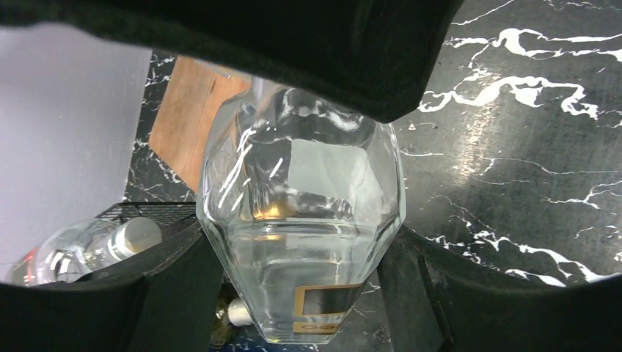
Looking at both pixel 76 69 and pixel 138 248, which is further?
pixel 76 69

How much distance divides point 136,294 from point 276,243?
3.9 cm

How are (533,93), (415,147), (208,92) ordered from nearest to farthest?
(533,93), (415,147), (208,92)

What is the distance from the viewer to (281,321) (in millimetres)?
119

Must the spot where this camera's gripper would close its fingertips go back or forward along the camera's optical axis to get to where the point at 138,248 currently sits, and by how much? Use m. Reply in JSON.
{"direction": "forward", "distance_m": 0.109}

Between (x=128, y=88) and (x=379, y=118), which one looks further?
(x=128, y=88)

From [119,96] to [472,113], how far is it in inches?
23.62

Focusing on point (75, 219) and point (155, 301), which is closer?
point (155, 301)

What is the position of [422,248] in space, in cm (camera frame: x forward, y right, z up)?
(9.6, 3.6, -2.1)

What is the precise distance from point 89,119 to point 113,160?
0.084 metres

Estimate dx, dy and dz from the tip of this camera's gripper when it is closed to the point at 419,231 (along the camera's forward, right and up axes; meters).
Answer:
(0.135, 0.105, -0.029)

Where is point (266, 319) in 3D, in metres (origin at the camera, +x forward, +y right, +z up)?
(0.119, -0.015, -0.053)

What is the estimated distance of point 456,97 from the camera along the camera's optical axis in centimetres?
27.5

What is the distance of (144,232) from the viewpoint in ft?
0.873

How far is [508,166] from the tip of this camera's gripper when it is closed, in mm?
192

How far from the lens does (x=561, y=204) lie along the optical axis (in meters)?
0.227

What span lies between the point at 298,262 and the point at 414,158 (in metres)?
0.223

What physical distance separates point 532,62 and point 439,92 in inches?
2.75

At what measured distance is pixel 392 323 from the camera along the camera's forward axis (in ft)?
0.397

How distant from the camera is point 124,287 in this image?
0.065 meters

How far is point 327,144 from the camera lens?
8.9 centimetres

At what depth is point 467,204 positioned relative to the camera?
0.263 m

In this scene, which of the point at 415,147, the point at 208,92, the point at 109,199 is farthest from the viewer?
the point at 109,199

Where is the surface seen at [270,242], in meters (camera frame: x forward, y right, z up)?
(0.095, -0.010, -0.019)

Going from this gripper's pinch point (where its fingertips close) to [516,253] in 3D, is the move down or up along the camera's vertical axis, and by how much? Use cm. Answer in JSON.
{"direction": "down", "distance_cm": 3.9}

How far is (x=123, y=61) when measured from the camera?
0.588 m
